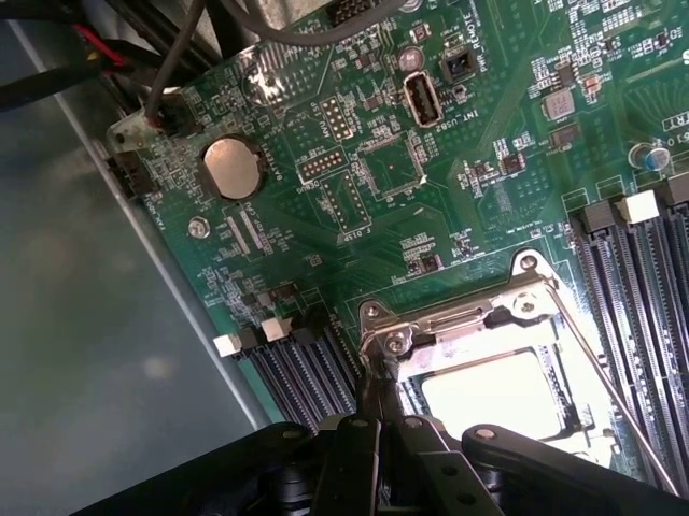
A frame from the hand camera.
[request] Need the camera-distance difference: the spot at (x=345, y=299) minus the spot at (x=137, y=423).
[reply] 3.1 centimetres
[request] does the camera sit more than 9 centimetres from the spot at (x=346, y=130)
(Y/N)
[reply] Y
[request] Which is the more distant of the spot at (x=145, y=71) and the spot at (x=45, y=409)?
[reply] the spot at (x=145, y=71)
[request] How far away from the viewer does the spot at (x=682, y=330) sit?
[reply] 13.6 centimetres
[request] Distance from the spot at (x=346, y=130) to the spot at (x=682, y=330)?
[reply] 12.7 centimetres
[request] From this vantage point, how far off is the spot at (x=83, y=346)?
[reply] 11.7 centimetres
